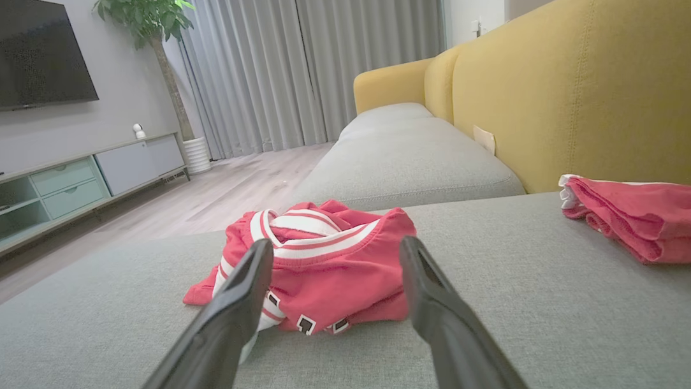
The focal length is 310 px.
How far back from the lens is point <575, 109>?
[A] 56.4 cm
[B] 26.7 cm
A

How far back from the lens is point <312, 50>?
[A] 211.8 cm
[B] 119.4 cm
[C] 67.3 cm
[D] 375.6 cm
D

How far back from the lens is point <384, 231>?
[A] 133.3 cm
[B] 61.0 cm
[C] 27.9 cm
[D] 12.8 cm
C

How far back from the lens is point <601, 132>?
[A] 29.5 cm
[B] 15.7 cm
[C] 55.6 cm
C

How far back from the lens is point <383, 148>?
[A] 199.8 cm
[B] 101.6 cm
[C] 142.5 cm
B

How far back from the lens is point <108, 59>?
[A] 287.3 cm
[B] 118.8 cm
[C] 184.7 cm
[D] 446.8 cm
A

